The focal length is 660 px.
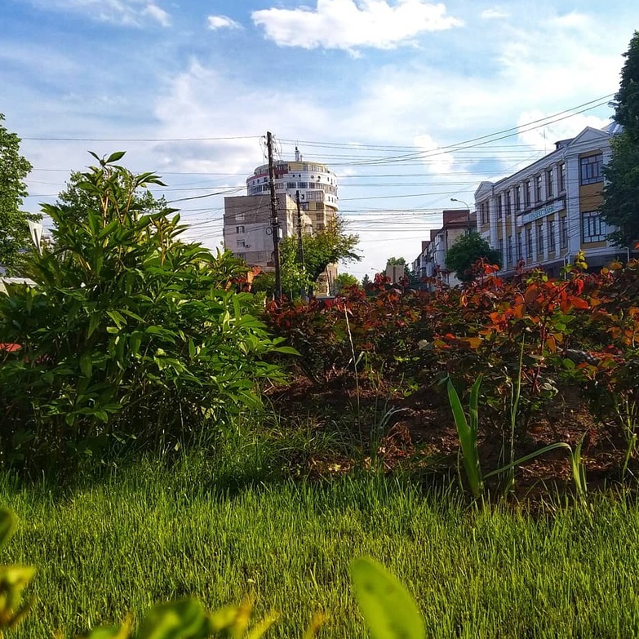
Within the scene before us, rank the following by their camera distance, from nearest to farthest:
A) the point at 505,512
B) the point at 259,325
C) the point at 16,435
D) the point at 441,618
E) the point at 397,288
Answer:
the point at 441,618 → the point at 505,512 → the point at 16,435 → the point at 259,325 → the point at 397,288

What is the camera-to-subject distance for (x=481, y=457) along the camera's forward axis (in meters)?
3.39

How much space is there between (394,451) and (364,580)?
3.37m

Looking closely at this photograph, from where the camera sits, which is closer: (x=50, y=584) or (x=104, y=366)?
(x=50, y=584)

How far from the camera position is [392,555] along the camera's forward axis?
7.72ft

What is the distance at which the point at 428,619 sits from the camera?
6.19 ft

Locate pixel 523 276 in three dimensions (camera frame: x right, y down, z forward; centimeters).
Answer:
(187, -40, 615)

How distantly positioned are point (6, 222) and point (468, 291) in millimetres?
33041

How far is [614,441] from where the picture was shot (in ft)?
11.0

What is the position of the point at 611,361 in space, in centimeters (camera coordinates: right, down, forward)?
(136, 19, 311)

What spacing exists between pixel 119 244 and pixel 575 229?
1856 inches

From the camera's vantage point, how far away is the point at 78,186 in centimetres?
365

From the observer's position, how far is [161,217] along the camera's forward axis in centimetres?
393

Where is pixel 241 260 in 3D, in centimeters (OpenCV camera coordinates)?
(-53, -40, 453)

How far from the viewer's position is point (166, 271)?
3.45m

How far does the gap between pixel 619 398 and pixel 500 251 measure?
2271 inches

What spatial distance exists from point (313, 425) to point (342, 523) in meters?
1.58

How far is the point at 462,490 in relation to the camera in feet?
10.1

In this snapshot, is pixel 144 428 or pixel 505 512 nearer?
pixel 505 512

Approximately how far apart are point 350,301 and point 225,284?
1.32 metres

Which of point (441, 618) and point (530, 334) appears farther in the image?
point (530, 334)

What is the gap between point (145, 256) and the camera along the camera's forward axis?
3560mm

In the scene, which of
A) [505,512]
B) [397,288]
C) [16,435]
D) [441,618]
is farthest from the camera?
[397,288]
